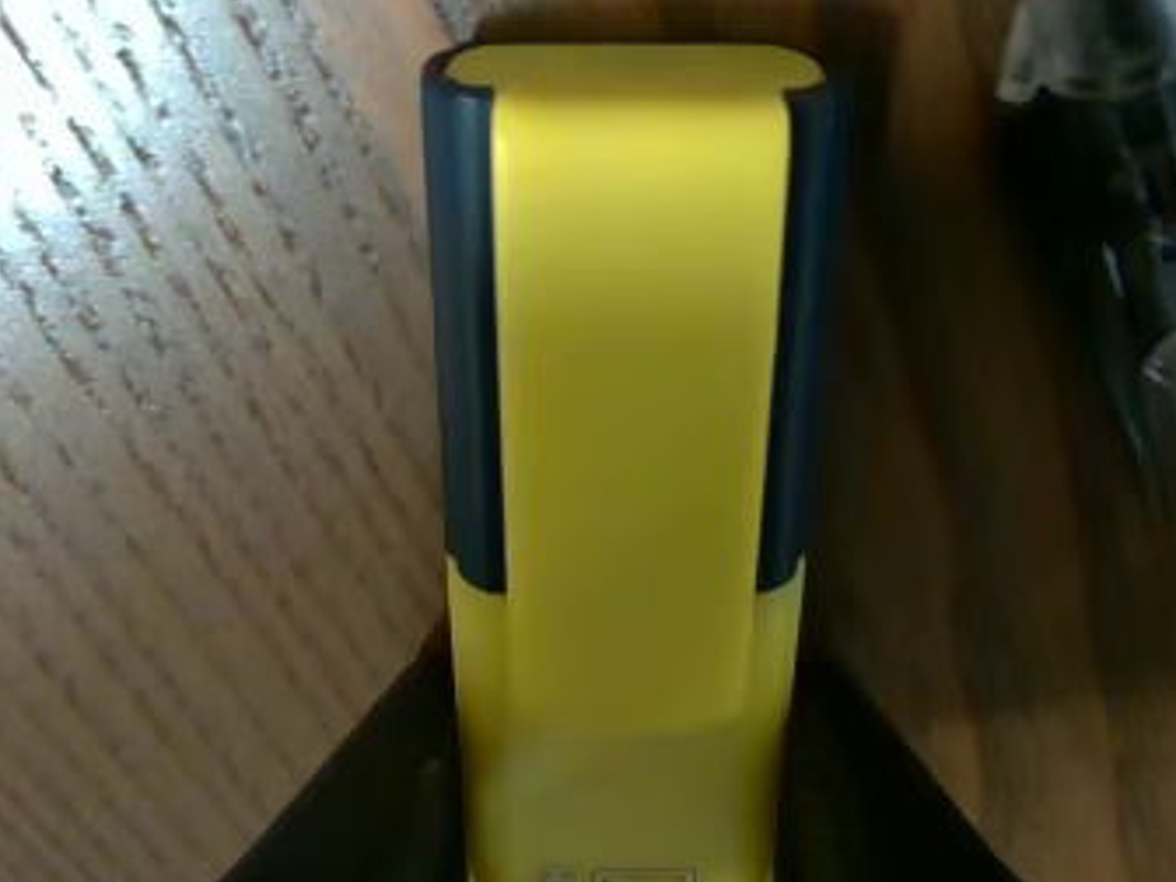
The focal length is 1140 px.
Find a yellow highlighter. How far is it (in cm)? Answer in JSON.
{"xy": [628, 159], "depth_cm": 6.2}
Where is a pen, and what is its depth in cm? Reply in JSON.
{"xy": [1135, 131], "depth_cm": 6.5}
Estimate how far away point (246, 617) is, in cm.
9.1
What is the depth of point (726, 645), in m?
0.074
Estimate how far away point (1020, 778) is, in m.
0.101
